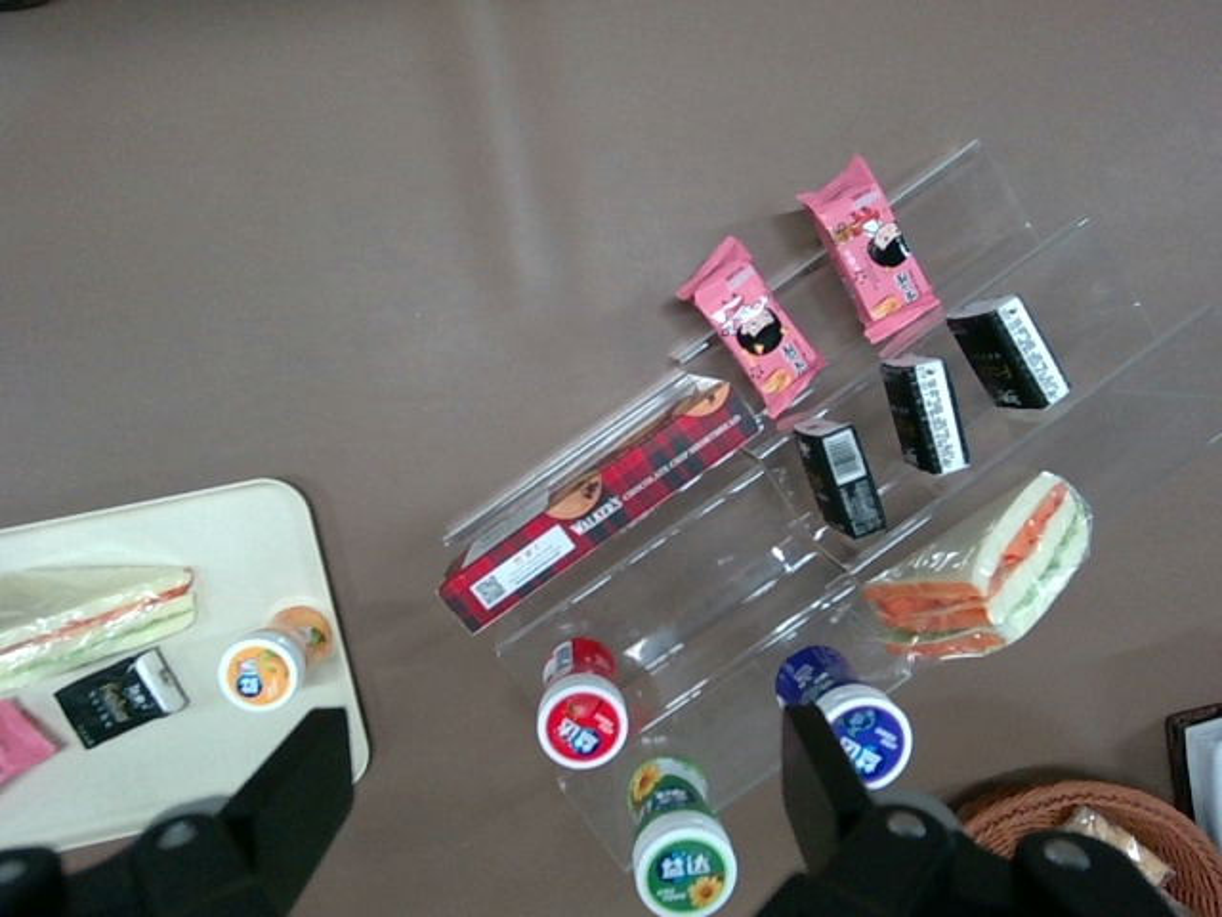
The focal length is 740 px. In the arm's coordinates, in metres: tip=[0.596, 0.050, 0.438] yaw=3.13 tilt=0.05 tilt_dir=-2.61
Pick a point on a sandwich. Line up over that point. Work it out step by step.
Sandwich: at (978, 587)
Spot straight below the gripper: (587, 488)
Error right in the image ≈ 0.192 m
Error up in the image ≈ -0.036 m
Image right, in the arm's axes = (cos(yaw), sin(yaw)) = (cos(3.13), sin(3.13)) = (-1.000, 0.012)
Image up, in the arm's axes = (-sin(yaw), cos(yaw)) = (-0.012, -1.000)
Move = error right · image right + error up · image up = 0.192 · (-1.000, 0.012) + (-0.036) · (-0.012, -1.000) = (-0.192, 0.038) m
Target = tip + move = (0.596, 0.050) + (-0.192, 0.038) = (0.404, 0.088) m
Length of the move = √((-0.192)² + 0.038²) = 0.196 m
Lined up before moving (within 0.02 m)? 0.196 ≥ 0.02, so no
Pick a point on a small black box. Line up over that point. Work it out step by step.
Small black box: at (829, 447)
Spot straight below the gripper: (587, 488)
Error right in the image ≈ 0.152 m
Error up in the image ≈ 0.026 m
Image right, in the arm's axes = (cos(yaw), sin(yaw)) = (cos(3.13), sin(3.13)) = (-1.000, 0.012)
Image up, in the arm's axes = (-sin(yaw), cos(yaw)) = (-0.012, -1.000)
Move = error right · image right + error up · image up = 0.152 · (-1.000, 0.012) + 0.026 · (-0.012, -1.000) = (-0.152, -0.024) m
Target = tip + move = (0.596, 0.050) + (-0.152, -0.024) = (0.444, 0.026) m
Length of the move = √((-0.152)² + (-0.024)²) = 0.154 m
Lined up before moving (within 0.02 m)? 0.154 ≥ 0.02, so no
